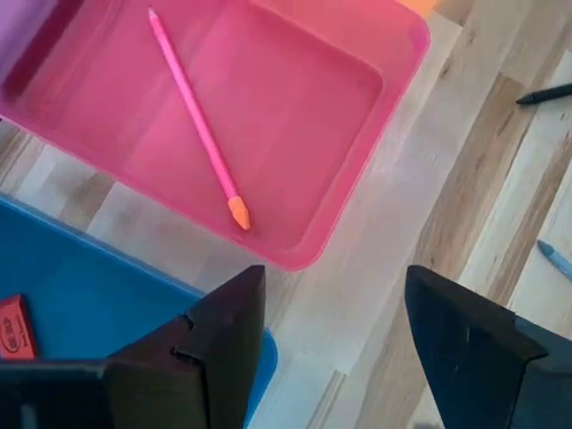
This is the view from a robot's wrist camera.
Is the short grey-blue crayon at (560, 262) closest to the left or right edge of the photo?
right
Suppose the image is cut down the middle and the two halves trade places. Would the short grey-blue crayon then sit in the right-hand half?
no
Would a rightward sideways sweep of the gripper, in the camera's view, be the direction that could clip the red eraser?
no
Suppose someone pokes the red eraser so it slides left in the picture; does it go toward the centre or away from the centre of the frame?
away from the centre
